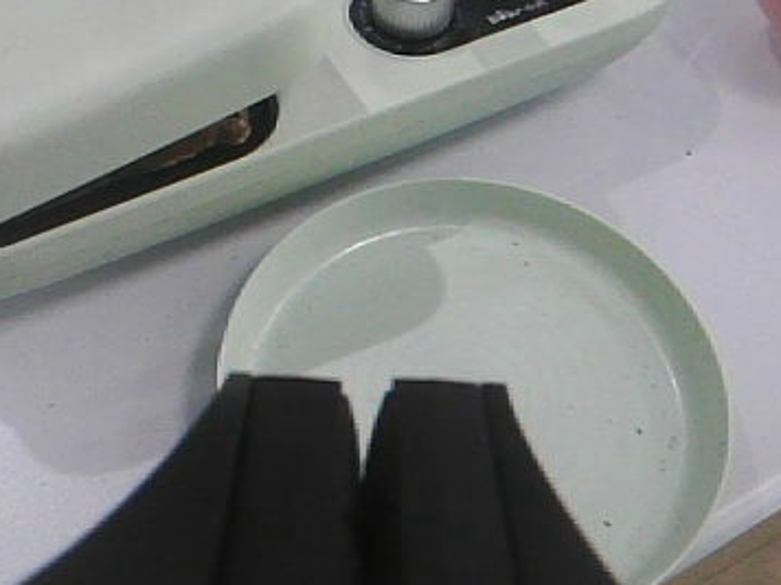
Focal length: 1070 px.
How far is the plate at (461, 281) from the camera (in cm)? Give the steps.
True size ≈ 18.2 cm
Opposite edges: (287, 235), (724, 464)
Size in pixels = √((724 - 287)² + (464 - 235)²) = 493 px
Depth = focal length × true size / size in pixels = 1070 × 18.2 / 493 = 39.5 cm
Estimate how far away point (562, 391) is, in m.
0.409
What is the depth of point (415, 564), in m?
0.083
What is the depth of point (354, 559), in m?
0.086
